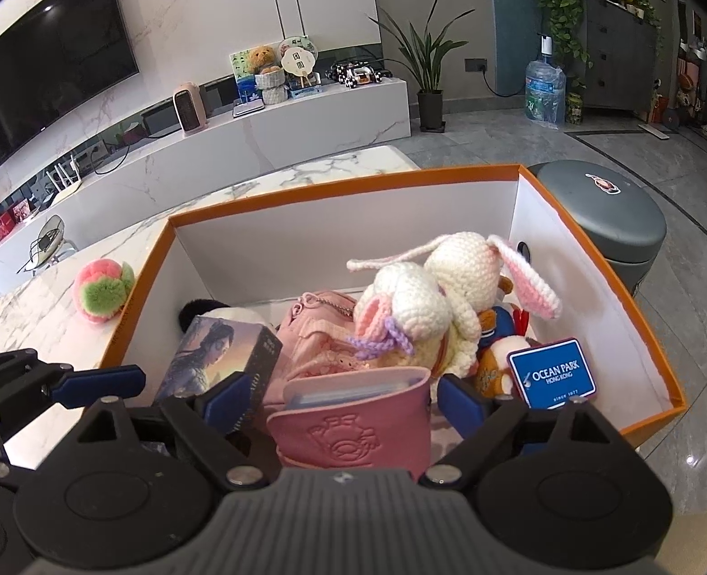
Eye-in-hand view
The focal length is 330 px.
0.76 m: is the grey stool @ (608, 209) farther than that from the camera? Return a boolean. false
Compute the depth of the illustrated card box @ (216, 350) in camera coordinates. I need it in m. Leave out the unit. 0.167
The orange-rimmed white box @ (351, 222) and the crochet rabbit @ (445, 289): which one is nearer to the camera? crochet rabbit
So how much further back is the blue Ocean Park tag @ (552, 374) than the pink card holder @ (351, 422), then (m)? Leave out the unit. 0.034
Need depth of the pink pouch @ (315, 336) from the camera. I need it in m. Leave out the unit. 0.201
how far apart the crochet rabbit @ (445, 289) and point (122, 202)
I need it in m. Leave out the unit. 1.661
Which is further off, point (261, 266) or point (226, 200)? point (226, 200)
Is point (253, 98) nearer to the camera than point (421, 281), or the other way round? point (421, 281)
